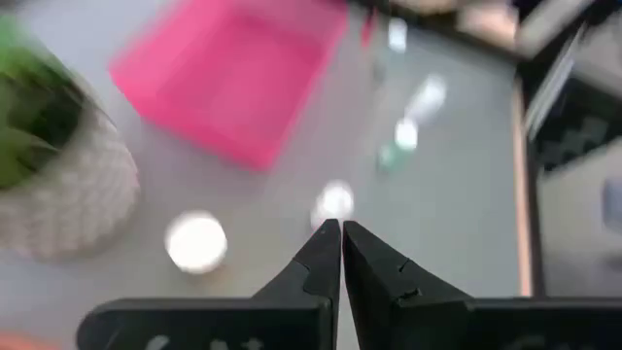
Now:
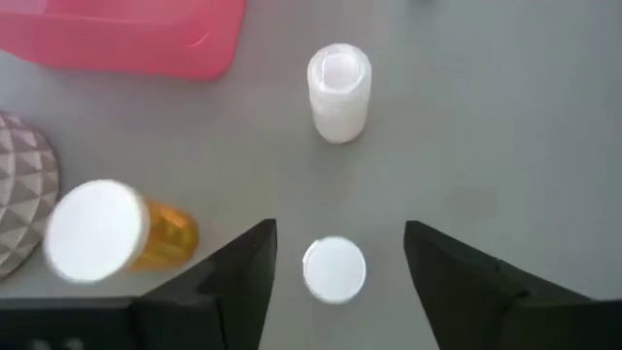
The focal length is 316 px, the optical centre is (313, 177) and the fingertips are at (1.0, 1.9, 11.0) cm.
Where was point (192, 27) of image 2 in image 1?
[258, 150]
